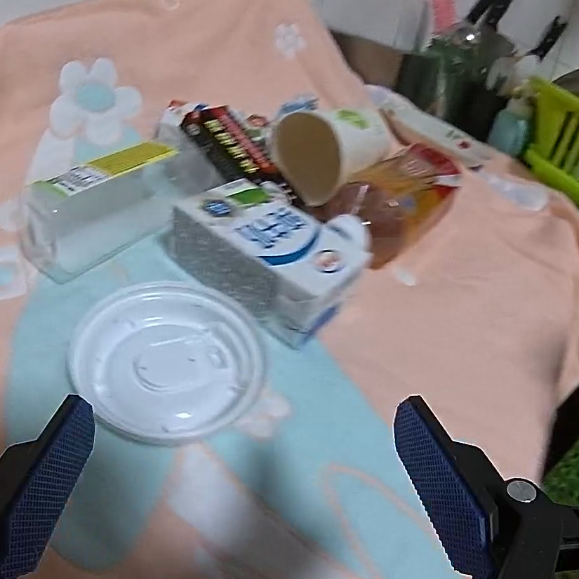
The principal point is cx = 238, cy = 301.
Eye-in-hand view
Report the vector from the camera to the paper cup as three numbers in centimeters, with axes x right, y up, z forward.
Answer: 5.9, 9.5, 28.6
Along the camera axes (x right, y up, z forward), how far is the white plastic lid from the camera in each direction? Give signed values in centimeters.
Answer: -3.9, -3.9, 21.7
